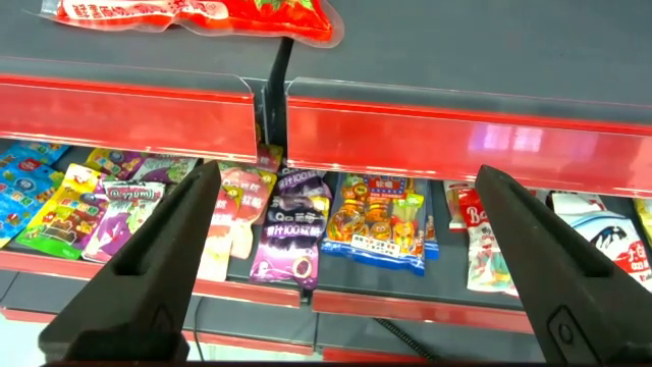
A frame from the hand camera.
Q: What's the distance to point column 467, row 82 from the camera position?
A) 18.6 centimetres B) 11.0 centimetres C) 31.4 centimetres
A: A
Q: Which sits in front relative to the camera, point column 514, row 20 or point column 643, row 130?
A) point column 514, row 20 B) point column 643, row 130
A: B
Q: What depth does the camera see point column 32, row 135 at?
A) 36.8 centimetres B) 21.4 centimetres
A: B
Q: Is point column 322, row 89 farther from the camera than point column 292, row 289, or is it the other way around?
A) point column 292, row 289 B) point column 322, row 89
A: A
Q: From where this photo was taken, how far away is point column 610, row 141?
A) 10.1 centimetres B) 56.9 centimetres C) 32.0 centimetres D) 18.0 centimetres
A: D
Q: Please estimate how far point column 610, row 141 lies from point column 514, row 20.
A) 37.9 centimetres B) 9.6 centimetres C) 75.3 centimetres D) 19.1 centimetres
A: B
